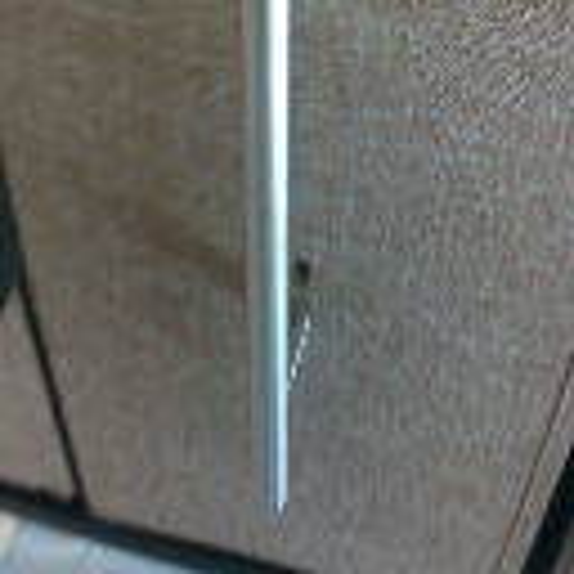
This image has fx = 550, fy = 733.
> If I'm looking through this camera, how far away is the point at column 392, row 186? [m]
It's 0.16 m away.
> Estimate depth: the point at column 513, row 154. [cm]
Close to 15 cm.
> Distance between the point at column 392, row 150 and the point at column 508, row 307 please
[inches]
They're about 2 in apart.
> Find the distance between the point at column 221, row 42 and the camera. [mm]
I'd estimate 147 mm.
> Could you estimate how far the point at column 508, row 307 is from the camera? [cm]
The depth is 17 cm.
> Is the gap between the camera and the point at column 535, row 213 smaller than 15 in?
yes
